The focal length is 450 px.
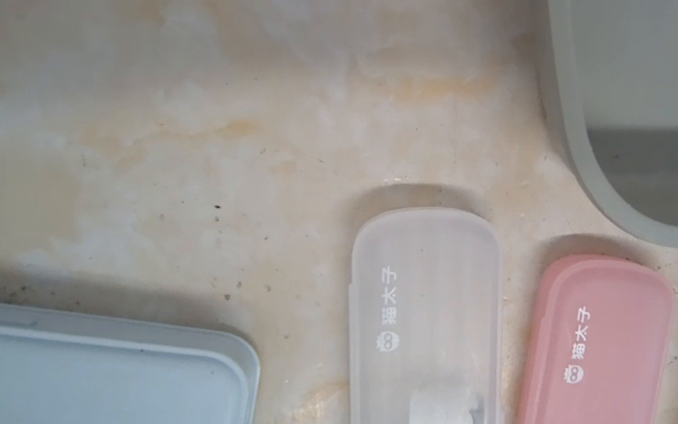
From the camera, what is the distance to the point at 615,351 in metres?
0.216

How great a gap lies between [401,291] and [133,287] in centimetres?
12.3

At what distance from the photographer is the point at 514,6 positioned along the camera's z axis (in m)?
0.205

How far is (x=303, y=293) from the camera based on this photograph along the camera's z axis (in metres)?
0.235

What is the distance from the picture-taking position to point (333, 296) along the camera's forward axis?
234 mm

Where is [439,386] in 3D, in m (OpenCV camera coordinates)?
(0.053, 0.085, 0.232)

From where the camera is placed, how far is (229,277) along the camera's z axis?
23.6 centimetres

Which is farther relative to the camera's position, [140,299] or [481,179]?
[140,299]

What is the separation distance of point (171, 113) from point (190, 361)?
10.2 centimetres

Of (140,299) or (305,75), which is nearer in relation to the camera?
(305,75)

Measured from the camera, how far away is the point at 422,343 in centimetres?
22.9

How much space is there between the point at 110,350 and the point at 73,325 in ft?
0.071

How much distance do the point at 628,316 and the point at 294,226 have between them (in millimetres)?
177

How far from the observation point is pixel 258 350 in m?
0.241

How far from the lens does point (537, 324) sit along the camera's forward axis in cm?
22.2

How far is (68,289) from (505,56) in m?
0.226

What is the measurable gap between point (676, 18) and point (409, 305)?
194mm

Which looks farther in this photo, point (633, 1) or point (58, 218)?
point (58, 218)

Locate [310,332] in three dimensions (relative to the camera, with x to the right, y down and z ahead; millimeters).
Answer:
(-11, 56, 238)

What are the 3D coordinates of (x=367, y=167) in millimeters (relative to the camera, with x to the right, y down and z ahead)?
(16, -20, 223)

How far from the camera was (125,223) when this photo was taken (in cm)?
23.5
